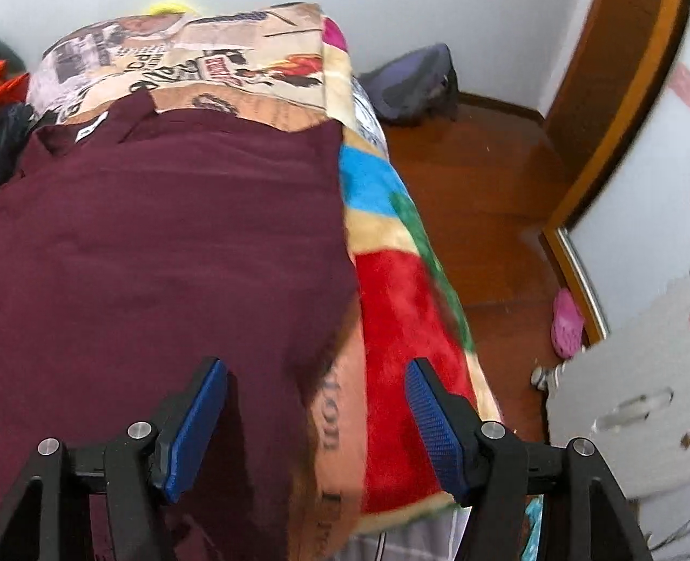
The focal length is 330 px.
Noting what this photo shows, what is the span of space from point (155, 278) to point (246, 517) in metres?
0.129

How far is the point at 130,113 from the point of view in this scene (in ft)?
0.843

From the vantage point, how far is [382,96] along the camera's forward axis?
4.136 feet

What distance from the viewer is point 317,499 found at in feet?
0.477

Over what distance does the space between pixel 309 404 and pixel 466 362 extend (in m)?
0.117

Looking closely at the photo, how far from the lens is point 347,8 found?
1111 millimetres

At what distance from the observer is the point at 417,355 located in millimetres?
190

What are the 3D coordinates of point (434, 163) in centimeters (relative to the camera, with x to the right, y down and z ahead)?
(36.1, -46.1, 123.5)

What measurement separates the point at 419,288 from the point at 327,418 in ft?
0.359

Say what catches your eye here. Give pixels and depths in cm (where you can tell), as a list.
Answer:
- wooden floor (485, 205): 114.3 cm
- white board (658, 383)
- patterned blanket (399, 313): 20.0 cm
- dark bag (415, 81): 119.9 cm
- pink slipper (569, 324): 83.5 cm

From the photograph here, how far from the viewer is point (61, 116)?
338 mm

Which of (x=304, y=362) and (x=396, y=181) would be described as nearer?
(x=304, y=362)

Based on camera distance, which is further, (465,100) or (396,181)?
(465,100)

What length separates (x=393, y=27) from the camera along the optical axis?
3.990ft

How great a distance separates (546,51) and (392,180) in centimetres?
189.5

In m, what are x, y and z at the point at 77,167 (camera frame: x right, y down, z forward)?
(-0.253, -0.111, 0.229)

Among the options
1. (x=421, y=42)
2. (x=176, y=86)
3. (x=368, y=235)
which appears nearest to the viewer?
(x=368, y=235)

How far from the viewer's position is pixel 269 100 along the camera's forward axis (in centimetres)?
34.2
